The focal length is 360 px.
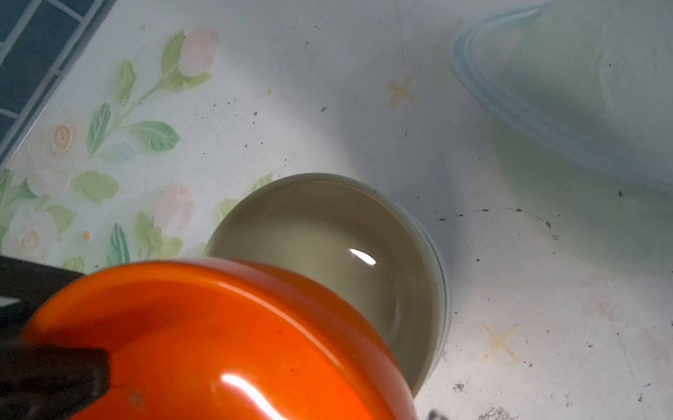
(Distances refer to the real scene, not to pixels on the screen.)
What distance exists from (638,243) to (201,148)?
13.62 inches

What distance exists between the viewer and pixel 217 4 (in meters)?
0.366

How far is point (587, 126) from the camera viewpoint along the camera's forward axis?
0.223 m

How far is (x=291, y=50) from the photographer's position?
32.7 cm

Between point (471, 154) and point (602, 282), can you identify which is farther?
point (471, 154)

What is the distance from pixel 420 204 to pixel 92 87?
0.343 m

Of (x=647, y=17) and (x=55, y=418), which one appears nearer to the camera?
(x=55, y=418)

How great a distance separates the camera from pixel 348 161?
0.948 feet

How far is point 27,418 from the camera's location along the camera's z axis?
0.320 ft

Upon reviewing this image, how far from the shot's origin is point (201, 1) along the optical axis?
0.373 m

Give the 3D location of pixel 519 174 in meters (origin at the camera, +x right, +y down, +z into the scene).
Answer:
(0.129, -0.023, 0.236)

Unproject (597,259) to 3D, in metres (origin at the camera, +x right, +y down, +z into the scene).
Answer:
(0.171, 0.030, 0.207)

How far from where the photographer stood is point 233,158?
1.087 ft

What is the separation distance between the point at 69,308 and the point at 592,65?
29.7 cm

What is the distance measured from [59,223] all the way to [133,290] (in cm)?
35.3

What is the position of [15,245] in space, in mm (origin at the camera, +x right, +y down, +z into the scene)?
(-300, 35, 411)

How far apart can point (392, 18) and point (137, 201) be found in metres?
0.267

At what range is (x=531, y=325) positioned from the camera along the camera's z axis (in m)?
0.216

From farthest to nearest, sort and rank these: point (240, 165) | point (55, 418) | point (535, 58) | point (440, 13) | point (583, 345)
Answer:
point (240, 165) → point (440, 13) → point (535, 58) → point (583, 345) → point (55, 418)

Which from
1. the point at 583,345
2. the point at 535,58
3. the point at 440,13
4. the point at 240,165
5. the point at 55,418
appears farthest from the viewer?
the point at 240,165

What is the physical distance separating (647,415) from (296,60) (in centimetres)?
35.0

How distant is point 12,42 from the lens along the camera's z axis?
440 millimetres
